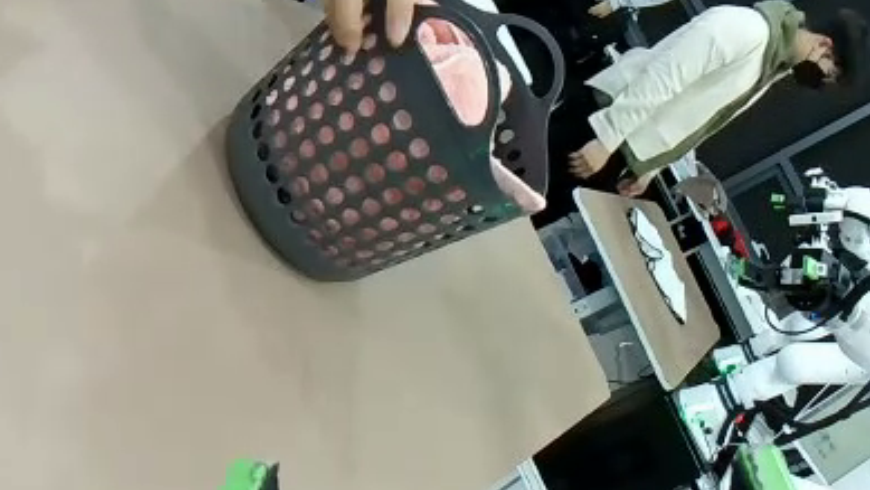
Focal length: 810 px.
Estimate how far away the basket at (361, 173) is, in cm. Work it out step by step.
Real size ≈ 17.1 cm
Edges: (365, 37), (446, 245)
Size in the image = sqrt((446 - 365)^2 + (245 - 37)^2) = 223 px
Distance = focal length * real size / size in the image = 810 * 17.1 / 223 = 62.1 cm
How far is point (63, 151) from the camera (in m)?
0.48
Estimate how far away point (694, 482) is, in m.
2.01
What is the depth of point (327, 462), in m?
0.58
